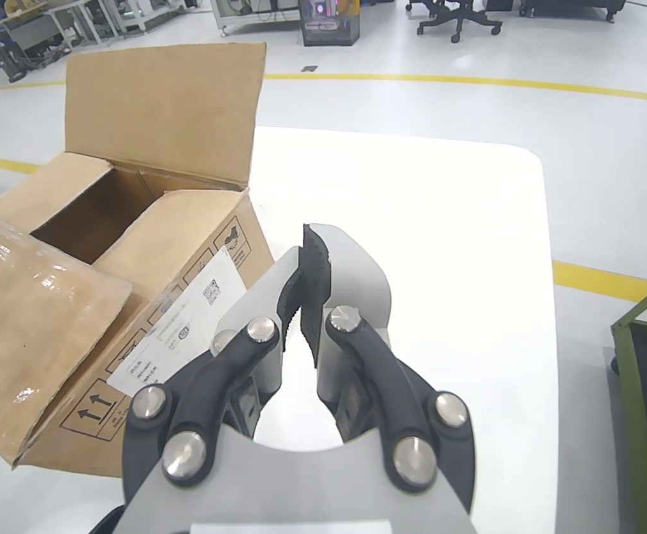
### How much distance lies between the table at x=421, y=210 and the surface at x=245, y=129, point to point? Round it.
28 cm

### the table at x=421, y=210 further than 110 cm from cam
Answer yes or no.
No

### Give the depth of the surface at x=245, y=129 relative to the camera. Round it.
25 cm

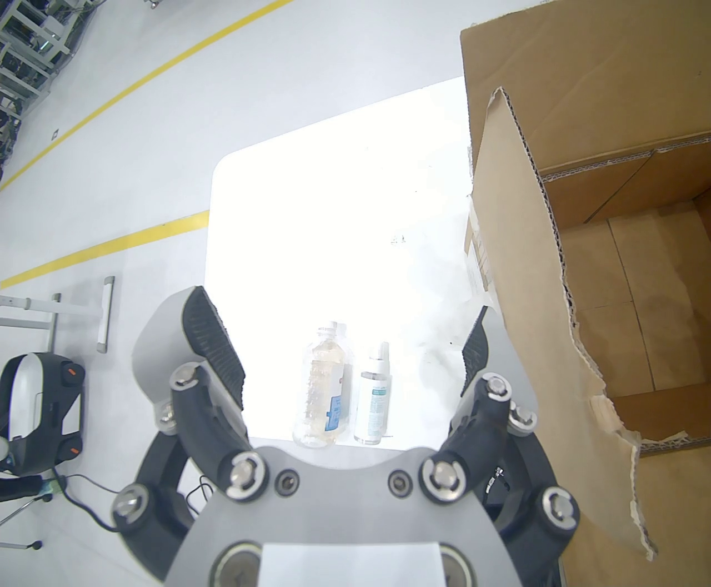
### How much distance lies between the table at x=333, y=221 and the surface at x=73, y=384, point to point? Round it.
207 cm

### the surface at x=130, y=331 further than 400 cm from cam
Answer yes or no.
No

### Give the depth of the table at x=333, y=221 relative to the camera. Round it.
45 cm

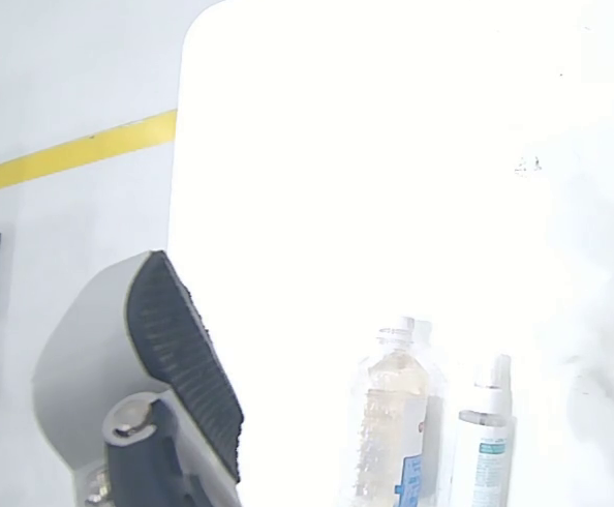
### How much distance lies between the table at x=368, y=133 and the surface at x=378, y=114, point to point? Round it.
2 cm

### the surface at x=41, y=487 further than 80 cm from cam
Answer yes or no.
Yes

### Give the depth of the surface at x=28, y=220 relative to the camera. Round it.
186 cm

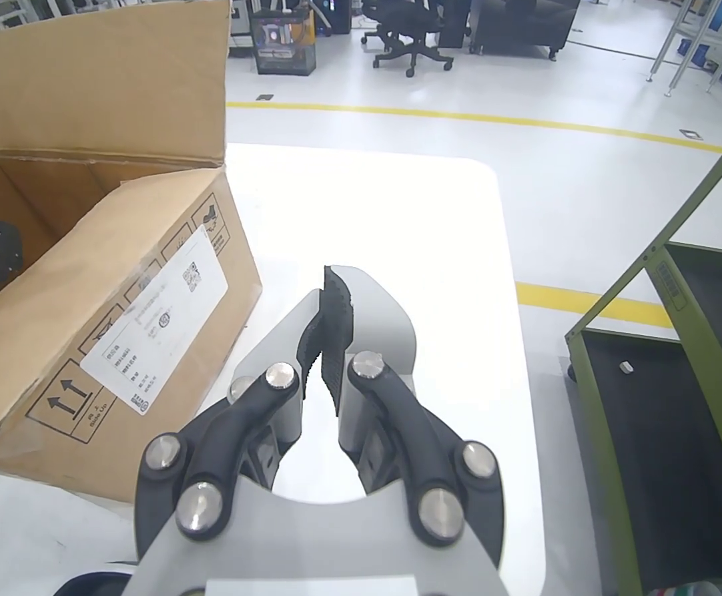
### How much distance lies between the surface at x=521, y=229 and the green cart at x=646, y=430, point to point? Round it.
83 cm

### the green cart at x=646, y=430 further than 30 cm from cam
Answer yes or no.
Yes

### Give the depth of the surface at x=276, y=37 relative to the camera. Round it.
231 cm

